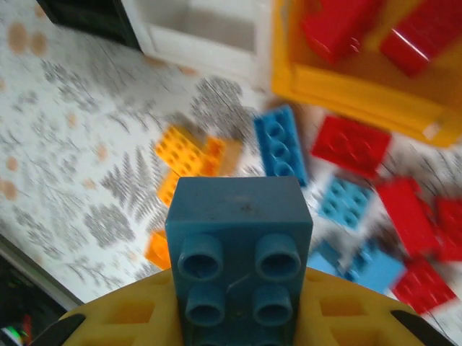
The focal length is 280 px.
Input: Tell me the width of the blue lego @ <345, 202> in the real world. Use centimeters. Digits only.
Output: 3.0
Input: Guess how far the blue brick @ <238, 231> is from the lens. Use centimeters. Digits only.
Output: 6.5
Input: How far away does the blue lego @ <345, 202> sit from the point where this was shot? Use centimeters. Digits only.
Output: 20.4
